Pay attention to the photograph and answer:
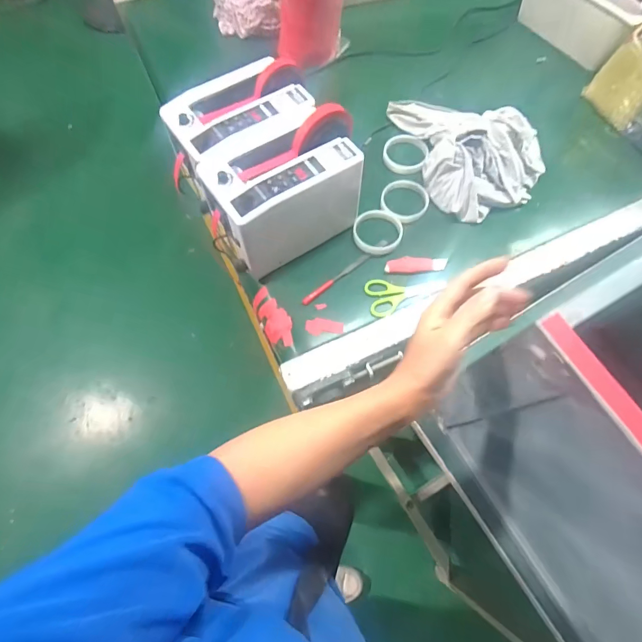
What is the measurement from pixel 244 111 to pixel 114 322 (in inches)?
38.36

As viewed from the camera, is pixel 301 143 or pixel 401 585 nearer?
pixel 301 143

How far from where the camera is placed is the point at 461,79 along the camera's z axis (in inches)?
33.30

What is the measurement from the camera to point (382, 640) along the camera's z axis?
107.9cm

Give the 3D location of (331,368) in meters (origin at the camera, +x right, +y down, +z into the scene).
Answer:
(0.016, 0.070, 0.554)

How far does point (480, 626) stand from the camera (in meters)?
1.063

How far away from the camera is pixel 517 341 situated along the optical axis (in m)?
0.284

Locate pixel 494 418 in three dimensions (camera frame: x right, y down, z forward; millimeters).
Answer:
(178, 100, 385)

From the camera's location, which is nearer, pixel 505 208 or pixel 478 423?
pixel 478 423

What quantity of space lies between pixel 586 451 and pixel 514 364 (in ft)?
0.261

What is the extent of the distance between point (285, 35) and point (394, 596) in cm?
149.2

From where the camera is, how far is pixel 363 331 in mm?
570

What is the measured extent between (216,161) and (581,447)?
530 mm

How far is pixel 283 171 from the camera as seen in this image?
1.706 ft

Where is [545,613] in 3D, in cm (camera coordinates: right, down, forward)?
(27.7, 36.1, 46.1)

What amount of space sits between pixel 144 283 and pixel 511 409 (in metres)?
1.293

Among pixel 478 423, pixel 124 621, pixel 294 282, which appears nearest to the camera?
pixel 124 621

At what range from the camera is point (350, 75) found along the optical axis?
2.873 feet

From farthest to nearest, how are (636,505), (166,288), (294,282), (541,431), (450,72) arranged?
(166,288) → (450,72) → (294,282) → (541,431) → (636,505)

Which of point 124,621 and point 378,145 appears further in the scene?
point 378,145

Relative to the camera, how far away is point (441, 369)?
28.1 centimetres

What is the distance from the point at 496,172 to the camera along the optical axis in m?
0.647

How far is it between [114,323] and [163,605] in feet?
4.103
